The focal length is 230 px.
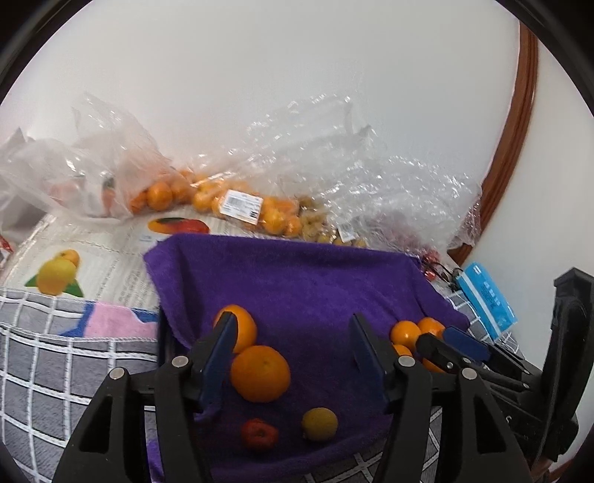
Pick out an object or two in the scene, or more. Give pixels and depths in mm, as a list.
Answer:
- small yellow-green fruit [319,424]: 120 mm

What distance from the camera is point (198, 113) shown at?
0.288 metres

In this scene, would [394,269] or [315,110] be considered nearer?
[315,110]

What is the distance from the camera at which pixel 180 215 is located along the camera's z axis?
0.290 metres

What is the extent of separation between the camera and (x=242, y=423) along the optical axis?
0.121 metres

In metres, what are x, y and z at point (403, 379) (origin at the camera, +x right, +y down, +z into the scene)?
(0.039, 0.043, 0.066)

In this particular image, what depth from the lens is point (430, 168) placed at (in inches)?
10.20

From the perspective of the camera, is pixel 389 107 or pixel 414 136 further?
pixel 414 136

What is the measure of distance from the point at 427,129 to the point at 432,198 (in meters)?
0.226

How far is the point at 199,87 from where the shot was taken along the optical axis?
0.260m

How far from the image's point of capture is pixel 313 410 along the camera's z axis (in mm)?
130

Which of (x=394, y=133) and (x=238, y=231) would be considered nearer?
(x=238, y=231)

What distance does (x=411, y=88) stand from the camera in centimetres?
31.0

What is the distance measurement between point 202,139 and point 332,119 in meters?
0.204

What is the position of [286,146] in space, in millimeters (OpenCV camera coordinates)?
(-10, -160, 300)

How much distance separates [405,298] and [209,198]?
1.024ft

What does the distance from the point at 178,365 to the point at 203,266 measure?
147 mm

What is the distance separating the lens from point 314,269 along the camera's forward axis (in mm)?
273
